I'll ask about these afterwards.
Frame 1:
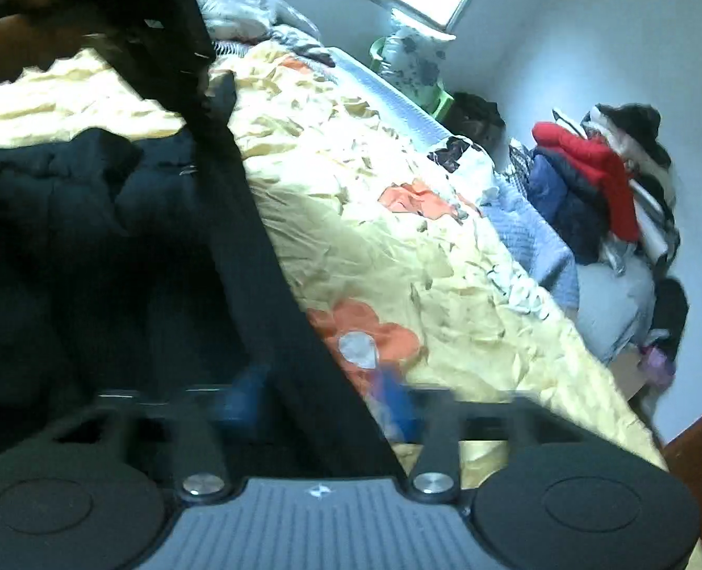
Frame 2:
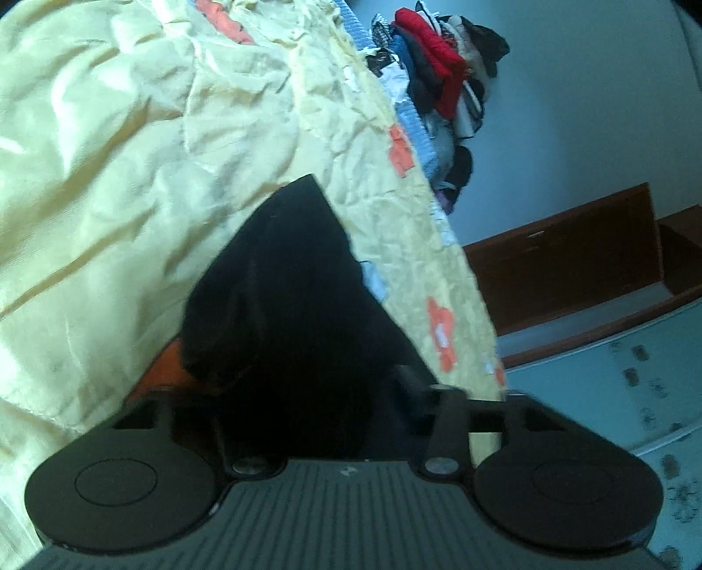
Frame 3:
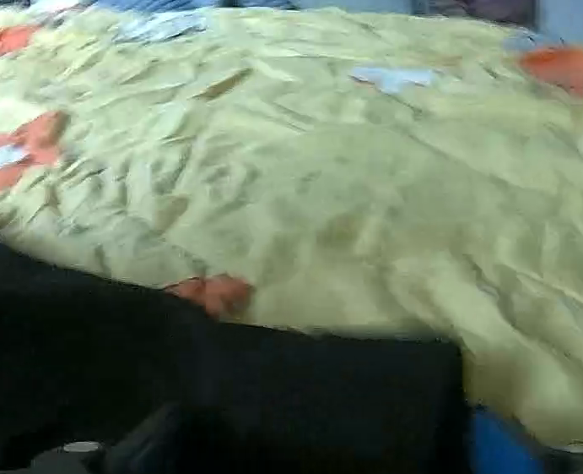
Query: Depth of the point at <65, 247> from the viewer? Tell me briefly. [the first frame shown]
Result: Around 19.0cm.
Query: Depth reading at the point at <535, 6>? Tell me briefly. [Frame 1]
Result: The point at <535, 6> sits about 217.4cm away.
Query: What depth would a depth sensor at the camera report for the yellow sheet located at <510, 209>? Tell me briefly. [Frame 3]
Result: 28.4cm or so.
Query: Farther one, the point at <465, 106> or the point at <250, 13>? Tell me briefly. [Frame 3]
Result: The point at <250, 13> is more distant.
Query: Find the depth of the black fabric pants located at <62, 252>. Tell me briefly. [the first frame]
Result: It's 18.7cm away.
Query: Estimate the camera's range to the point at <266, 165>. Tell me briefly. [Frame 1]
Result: 40.3cm from the camera.
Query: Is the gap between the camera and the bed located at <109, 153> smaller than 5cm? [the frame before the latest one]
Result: no
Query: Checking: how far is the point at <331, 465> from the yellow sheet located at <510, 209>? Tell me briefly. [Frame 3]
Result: Somewhere around 19.2cm.
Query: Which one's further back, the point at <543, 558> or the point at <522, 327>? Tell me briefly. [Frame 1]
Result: My answer is the point at <522, 327>.
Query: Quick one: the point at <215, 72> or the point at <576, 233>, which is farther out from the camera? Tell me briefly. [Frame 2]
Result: It's the point at <576, 233>.
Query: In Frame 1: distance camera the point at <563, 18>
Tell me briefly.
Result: Roughly 200.1cm.
